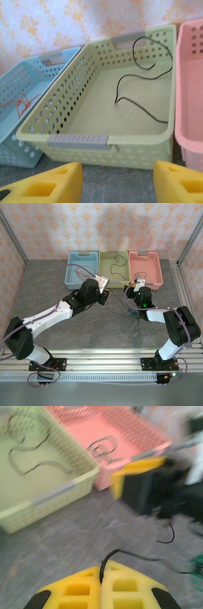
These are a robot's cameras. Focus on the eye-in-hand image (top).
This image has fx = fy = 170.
Estimate the straight-line distance from the gripper tips to the green basket at x=79, y=140. Give it in cm. No need to be exact. Answer in a sentence.
=> It measures 10 centimetres.
